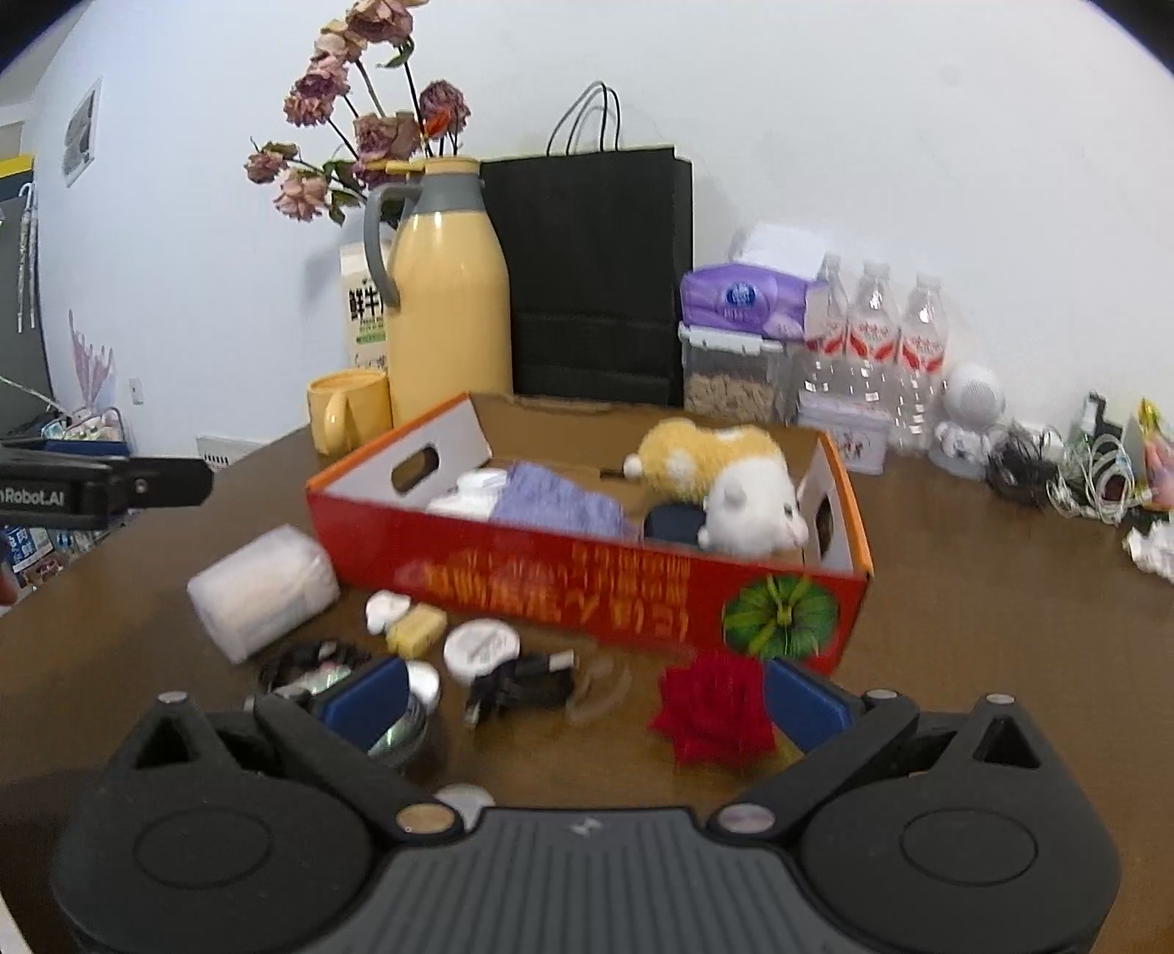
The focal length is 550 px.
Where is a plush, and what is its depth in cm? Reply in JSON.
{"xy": [679, 459], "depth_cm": 36.0}
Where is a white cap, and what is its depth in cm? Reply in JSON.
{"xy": [478, 647], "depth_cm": 28.1}
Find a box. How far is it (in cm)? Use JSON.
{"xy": [739, 376], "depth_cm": 53.8}
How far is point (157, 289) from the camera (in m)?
1.006
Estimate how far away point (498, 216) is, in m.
0.576
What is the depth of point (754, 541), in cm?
30.1
